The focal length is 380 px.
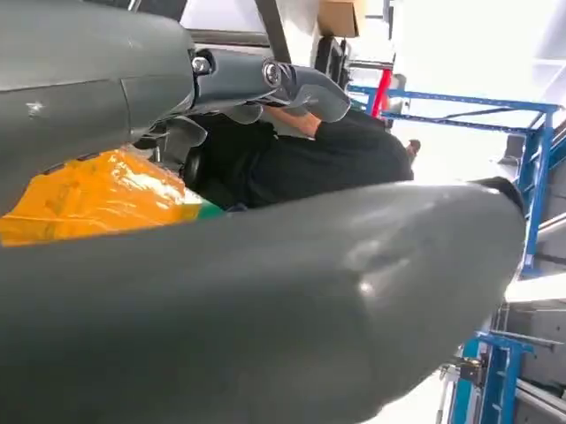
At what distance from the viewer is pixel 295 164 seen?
1214 mm

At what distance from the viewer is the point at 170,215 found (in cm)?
60.6

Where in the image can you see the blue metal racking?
(538, 169)

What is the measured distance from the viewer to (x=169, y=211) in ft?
1.98

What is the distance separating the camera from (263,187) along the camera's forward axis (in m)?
1.23
